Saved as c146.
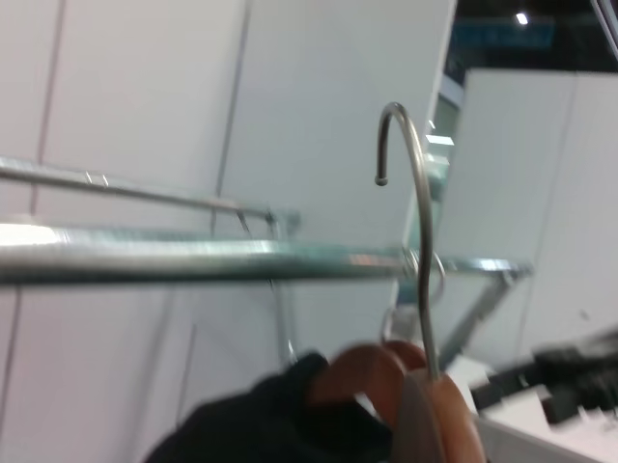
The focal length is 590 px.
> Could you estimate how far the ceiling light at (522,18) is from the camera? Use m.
5.20
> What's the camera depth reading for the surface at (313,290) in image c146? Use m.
1.09
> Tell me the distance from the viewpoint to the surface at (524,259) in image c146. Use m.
2.14
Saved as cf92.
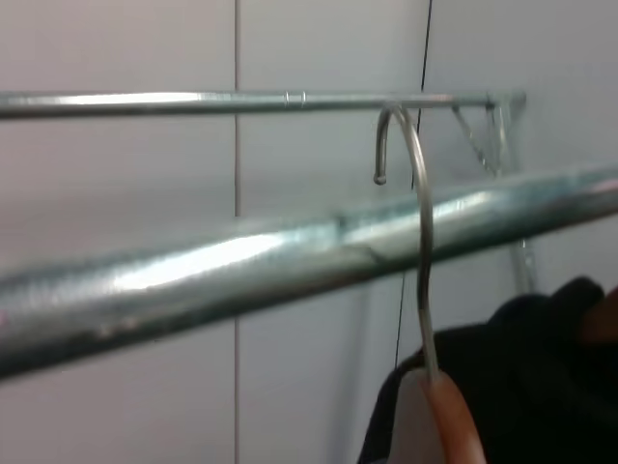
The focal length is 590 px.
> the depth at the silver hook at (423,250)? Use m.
0.18
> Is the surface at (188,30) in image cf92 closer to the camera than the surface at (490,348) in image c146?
yes
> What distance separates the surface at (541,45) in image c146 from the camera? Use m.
5.14
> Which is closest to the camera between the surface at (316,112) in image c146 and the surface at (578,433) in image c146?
surface at (316,112) in image c146
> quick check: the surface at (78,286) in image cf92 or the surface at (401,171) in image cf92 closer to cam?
surface at (78,286) in image cf92
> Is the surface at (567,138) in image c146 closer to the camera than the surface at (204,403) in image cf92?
no
